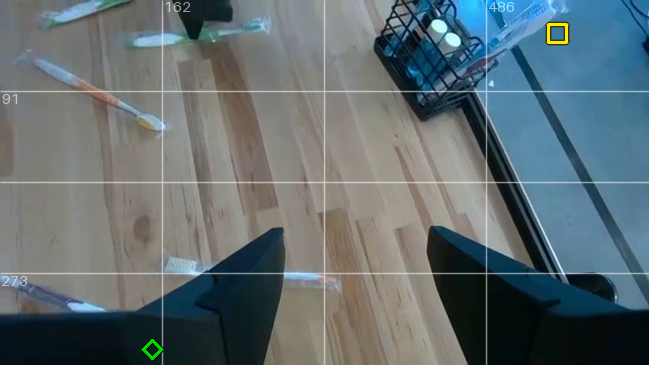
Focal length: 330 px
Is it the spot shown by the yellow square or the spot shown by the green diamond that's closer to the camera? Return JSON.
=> {"answer": "spot shown by the green diamond"}
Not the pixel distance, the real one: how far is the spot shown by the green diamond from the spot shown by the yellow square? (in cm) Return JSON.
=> {"answer_cm": 267.2}
